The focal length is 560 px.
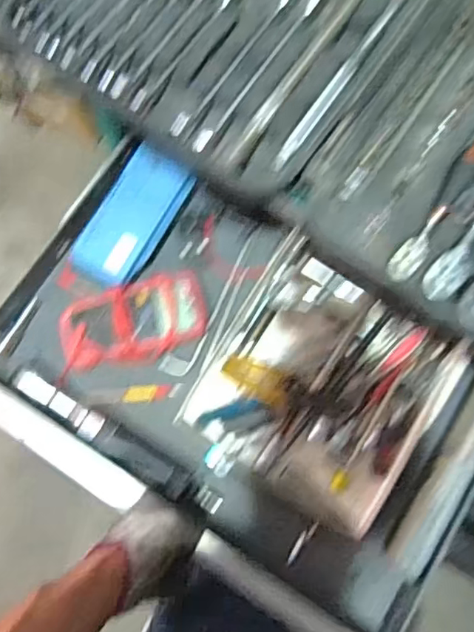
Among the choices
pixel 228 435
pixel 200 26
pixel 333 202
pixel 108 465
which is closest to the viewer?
pixel 333 202

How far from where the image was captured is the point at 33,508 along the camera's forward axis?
133.3 cm

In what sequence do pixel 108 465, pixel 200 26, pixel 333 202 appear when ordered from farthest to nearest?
pixel 108 465
pixel 200 26
pixel 333 202

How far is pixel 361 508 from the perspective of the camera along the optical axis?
67.5cm

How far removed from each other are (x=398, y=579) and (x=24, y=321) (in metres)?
0.551

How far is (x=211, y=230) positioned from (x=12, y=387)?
32.1 cm

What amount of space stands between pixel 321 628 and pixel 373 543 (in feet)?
0.407

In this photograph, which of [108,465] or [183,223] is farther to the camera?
[183,223]

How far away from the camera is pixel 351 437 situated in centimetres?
69.3

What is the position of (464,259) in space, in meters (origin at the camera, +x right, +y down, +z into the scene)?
(0.201, -0.050, 0.501)

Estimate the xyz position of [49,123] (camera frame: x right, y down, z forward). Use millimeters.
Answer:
(-489, -503, 1443)

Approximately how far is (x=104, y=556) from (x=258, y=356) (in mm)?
320

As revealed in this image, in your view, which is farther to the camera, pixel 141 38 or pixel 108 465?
pixel 108 465

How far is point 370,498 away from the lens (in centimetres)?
67.7

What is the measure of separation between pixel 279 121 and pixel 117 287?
11.16 inches

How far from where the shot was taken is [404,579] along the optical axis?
65.2cm

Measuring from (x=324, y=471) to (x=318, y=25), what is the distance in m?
0.495

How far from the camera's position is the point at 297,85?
1.797 feet

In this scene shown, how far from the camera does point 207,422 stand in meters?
0.696

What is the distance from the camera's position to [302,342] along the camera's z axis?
0.725 m

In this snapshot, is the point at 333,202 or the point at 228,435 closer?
the point at 333,202

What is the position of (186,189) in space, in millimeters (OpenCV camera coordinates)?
(-65, -163, 722)

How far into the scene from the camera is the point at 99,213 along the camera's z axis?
712 millimetres
